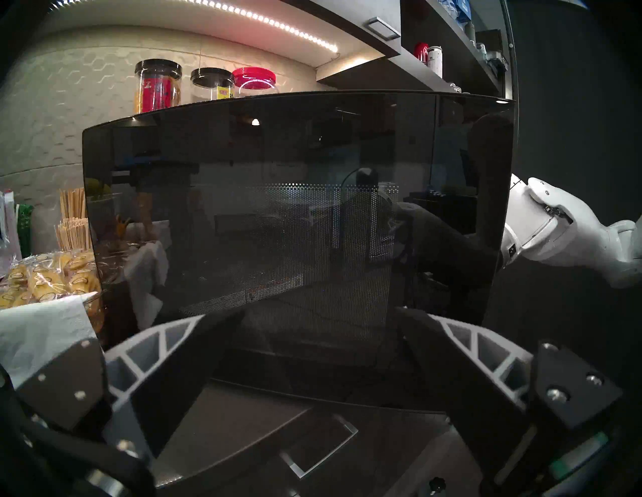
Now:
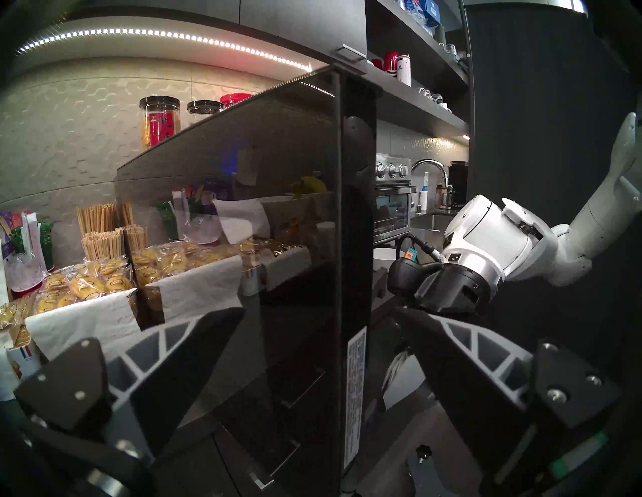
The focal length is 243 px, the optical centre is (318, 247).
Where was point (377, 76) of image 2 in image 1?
[409, 61]
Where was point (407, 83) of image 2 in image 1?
[439, 75]
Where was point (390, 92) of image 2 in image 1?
[421, 81]
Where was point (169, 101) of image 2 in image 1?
[169, 66]
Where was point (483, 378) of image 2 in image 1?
on the gripper
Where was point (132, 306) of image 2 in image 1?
[92, 314]
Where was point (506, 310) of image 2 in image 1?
[541, 333]
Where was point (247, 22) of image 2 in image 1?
out of view
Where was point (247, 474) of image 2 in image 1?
out of view
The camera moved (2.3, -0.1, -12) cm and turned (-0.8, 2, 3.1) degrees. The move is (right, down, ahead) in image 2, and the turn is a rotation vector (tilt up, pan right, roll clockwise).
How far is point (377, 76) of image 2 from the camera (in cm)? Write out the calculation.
In image 1: (409, 61)
Lens distortion: too large to triangulate
Depth ≈ 85.4 cm
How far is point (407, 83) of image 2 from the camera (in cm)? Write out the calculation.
In image 1: (439, 75)
Lens distortion: too large to triangulate
Depth ≈ 105.8 cm
